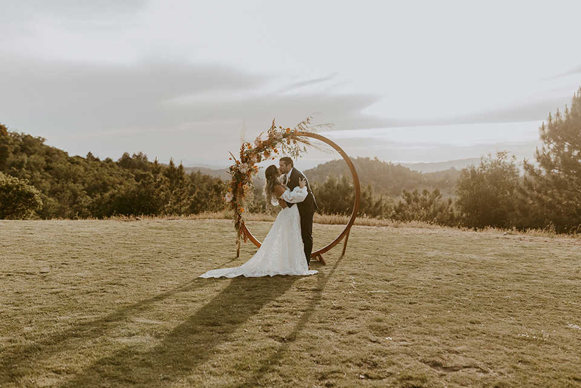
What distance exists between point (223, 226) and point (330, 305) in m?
8.68

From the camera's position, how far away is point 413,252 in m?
9.70

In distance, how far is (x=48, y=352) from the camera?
4043mm

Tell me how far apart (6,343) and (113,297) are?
170cm

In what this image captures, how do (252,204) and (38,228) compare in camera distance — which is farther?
(38,228)

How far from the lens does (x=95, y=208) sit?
42.3 m

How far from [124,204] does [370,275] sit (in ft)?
120

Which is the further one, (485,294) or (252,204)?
(252,204)

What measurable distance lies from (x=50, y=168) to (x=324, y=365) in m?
55.7

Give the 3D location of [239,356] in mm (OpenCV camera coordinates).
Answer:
(-526, 1671, 3992)

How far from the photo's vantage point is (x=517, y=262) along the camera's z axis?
8.70 meters

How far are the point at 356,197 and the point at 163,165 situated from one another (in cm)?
4189

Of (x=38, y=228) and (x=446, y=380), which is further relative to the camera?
(x=38, y=228)

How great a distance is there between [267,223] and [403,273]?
8.04 metres

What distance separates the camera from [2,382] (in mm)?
3451

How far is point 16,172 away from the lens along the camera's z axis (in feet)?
140

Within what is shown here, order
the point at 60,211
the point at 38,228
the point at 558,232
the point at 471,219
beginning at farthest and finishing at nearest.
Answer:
the point at 60,211 → the point at 471,219 → the point at 558,232 → the point at 38,228

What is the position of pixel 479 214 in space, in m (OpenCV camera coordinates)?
(14.81, 1.59, 30.52)

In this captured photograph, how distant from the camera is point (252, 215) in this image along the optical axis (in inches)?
670

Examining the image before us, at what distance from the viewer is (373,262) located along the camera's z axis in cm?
859

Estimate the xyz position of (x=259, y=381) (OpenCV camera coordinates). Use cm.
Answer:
(-28, 169, 351)

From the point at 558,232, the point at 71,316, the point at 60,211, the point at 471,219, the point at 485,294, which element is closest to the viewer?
the point at 71,316

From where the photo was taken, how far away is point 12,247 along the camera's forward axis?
30.7 feet
